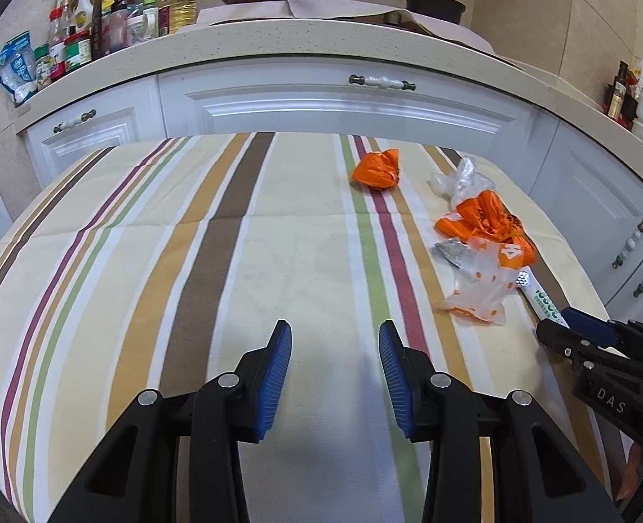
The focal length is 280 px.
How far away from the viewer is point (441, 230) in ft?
0.734

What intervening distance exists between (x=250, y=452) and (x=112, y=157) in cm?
47.6

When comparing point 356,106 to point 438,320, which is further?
point 356,106

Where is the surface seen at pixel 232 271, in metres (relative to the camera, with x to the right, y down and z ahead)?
(-0.062, 0.007, 0.187)

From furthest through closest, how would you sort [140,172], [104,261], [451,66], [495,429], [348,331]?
1. [451,66]
2. [140,172]
3. [104,261]
4. [348,331]
5. [495,429]

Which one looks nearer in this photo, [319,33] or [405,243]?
[405,243]

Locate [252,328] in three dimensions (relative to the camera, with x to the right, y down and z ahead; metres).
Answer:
(-0.041, 0.040, 0.157)

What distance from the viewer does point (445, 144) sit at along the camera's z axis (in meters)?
0.500

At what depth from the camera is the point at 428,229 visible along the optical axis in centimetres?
23.1

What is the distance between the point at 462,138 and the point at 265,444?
1.996ft

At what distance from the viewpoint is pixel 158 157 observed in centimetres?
32.7

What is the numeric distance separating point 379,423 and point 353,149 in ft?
1.052

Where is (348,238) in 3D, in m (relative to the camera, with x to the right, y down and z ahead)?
(0.021, -0.018, 0.217)

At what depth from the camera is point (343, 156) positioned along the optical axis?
0.328 meters

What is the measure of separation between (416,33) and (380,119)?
0.181 meters

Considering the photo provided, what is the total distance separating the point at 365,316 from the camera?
0.167m

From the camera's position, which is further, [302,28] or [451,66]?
[451,66]

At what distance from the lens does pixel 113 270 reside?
0.180 metres

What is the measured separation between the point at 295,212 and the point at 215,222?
0.231 feet

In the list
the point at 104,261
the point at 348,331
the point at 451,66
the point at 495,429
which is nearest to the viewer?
the point at 495,429

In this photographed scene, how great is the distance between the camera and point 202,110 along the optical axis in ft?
1.324

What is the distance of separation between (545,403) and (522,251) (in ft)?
0.336

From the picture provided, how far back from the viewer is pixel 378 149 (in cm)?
35.4
